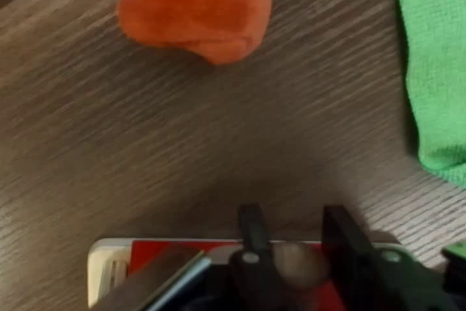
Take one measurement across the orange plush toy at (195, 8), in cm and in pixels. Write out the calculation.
Physical size ≈ 4.6 cm
Edge pixels: (119, 8), (270, 8)
Size in pixels = 270 - 119 = 151 px
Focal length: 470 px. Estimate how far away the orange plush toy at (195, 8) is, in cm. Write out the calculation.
Distance from the camera = focal length · physical size / size in pixels = 470 · 4.6 / 151 = 14.3 cm
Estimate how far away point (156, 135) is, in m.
0.199
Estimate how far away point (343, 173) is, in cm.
21.2
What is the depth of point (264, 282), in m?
0.110
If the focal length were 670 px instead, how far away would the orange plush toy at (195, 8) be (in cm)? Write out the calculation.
Distance from the camera = focal length · physical size / size in pixels = 670 · 4.6 / 151 = 20.4 cm
